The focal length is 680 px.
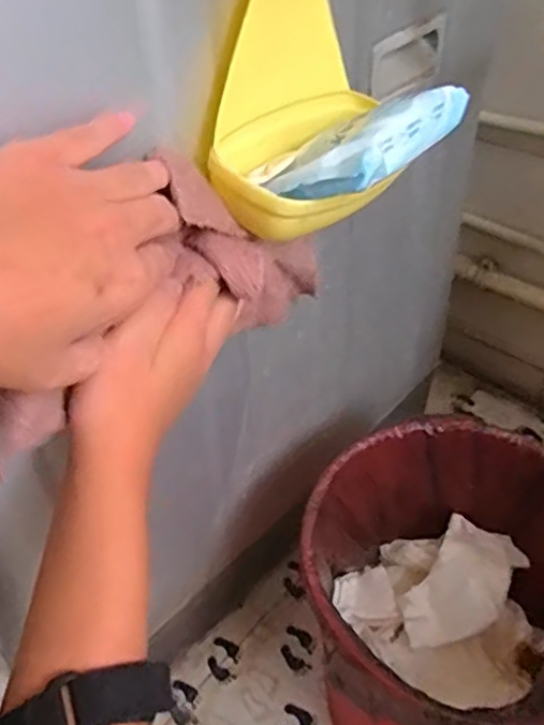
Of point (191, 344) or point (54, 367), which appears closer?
point (54, 367)

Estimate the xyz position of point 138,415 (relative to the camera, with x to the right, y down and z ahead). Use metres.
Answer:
(-0.070, 0.027, 0.354)

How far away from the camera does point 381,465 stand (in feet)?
2.01

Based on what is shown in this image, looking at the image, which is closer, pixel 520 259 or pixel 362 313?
pixel 362 313

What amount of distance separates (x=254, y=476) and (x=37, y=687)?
1.057ft

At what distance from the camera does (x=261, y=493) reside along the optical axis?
2.070ft

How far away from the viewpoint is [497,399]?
96.2 centimetres

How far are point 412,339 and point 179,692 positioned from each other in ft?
1.40

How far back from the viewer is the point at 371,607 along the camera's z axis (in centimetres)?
63.0

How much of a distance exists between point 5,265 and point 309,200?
6.74 inches

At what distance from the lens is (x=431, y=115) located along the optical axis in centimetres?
38.1

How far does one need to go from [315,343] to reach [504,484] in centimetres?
20.6

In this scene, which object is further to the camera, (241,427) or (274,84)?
(241,427)

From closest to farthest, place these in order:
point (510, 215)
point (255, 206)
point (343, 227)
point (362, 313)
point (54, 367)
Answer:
point (54, 367) < point (255, 206) < point (343, 227) < point (362, 313) < point (510, 215)

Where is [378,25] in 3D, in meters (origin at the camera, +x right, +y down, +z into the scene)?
(0.072, -0.230, 0.454)

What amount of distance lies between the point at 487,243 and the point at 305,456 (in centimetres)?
38.6

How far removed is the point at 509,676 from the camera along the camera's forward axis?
1.952 feet

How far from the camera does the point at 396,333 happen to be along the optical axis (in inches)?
26.15

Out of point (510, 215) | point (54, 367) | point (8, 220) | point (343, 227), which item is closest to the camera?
point (8, 220)

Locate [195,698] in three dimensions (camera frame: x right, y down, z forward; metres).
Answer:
(-0.077, 0.332, 0.696)

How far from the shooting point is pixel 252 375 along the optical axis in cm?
54.7

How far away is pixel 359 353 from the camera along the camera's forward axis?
0.64 meters

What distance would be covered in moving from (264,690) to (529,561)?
11.39 inches
